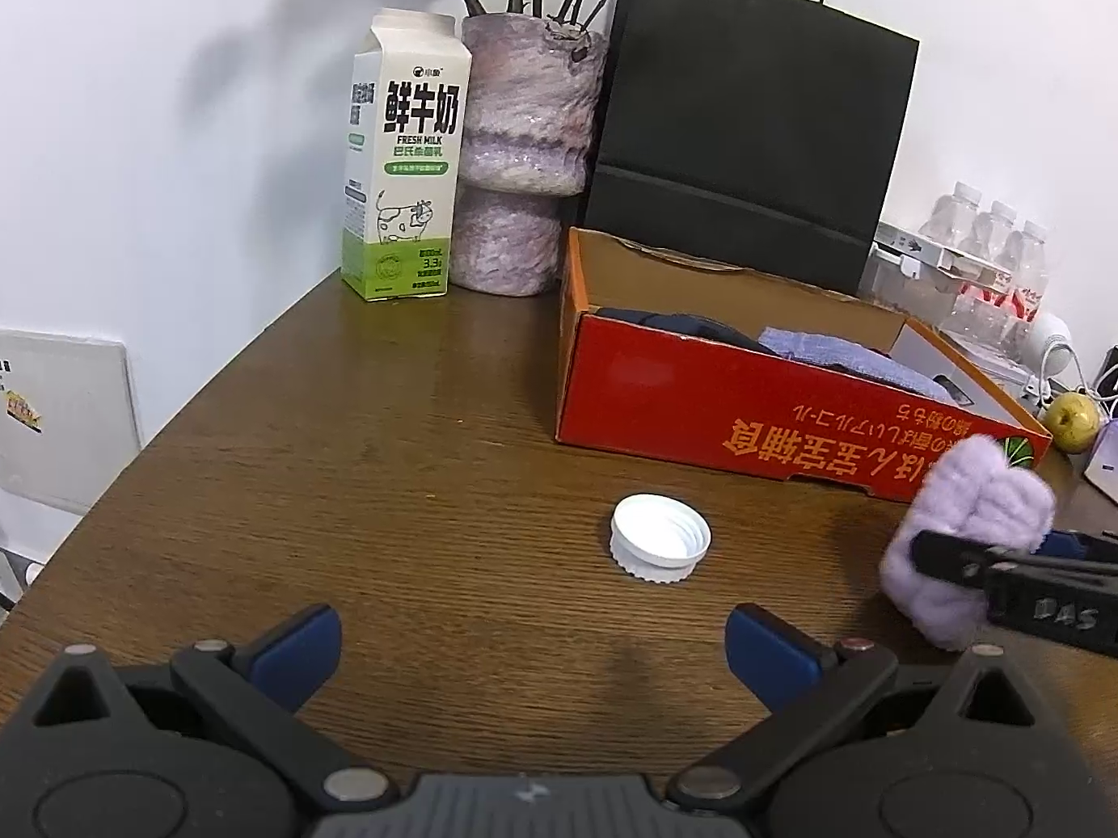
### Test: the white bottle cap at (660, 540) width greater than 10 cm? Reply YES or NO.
NO.

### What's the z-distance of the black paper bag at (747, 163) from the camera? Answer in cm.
Roughly 42.8 cm.

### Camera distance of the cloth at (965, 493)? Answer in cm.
About 20.6 cm.

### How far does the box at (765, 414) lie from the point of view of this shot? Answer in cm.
Maybe 28.9 cm.

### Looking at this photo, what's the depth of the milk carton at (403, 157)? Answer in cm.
Around 39.2 cm.

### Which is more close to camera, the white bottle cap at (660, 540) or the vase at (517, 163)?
The white bottle cap is closest.

